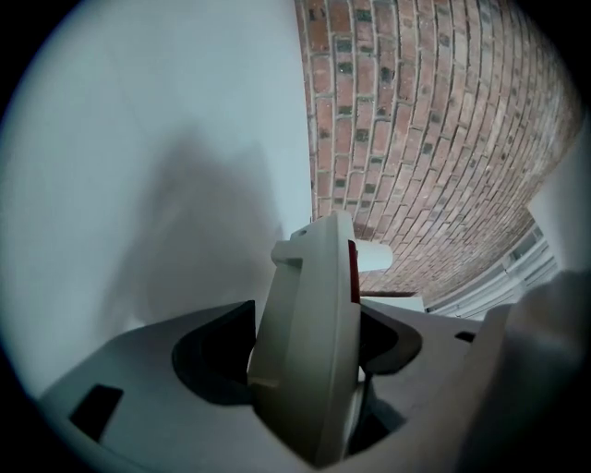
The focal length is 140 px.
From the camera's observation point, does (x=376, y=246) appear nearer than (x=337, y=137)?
No

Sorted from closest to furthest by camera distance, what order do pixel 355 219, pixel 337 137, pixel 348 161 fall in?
pixel 337 137 → pixel 348 161 → pixel 355 219

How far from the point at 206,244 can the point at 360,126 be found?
1.562ft

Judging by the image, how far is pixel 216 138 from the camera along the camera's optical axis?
73mm

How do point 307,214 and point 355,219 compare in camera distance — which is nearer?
point 307,214

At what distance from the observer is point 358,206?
0.55 m

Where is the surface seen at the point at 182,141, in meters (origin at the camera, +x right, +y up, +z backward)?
(-0.058, 0.047, -0.051)

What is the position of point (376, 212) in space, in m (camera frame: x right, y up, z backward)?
(0.342, 0.093, -0.555)

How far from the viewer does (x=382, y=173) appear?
16.70 inches

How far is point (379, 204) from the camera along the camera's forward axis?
525 mm

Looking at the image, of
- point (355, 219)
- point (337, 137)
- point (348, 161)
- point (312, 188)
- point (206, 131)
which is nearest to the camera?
point (206, 131)

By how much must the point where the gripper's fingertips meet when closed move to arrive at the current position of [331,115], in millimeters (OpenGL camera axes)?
(91, 394, -214)

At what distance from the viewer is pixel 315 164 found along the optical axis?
0.46m

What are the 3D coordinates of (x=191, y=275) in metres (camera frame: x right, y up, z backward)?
(-0.062, -0.025, -0.069)

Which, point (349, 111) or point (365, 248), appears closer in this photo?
point (349, 111)

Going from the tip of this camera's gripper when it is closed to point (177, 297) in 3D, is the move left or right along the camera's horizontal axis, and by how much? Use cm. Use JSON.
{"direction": "left", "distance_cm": 7.3}

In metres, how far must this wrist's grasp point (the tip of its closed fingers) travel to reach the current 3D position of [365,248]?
0.54

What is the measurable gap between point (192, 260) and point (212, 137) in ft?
0.25

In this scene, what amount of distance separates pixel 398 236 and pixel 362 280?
59.2 centimetres

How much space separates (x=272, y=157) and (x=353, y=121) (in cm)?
33.9

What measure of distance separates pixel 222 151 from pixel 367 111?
0.44 m

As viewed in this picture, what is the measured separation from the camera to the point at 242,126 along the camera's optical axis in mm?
95

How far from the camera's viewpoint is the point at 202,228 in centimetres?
7.6

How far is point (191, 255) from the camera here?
6.9 centimetres

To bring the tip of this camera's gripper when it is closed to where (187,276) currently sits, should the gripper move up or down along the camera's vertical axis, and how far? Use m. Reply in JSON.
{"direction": "up", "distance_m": 0.029}

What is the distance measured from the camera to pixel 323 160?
0.44 meters

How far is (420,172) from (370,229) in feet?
1.11
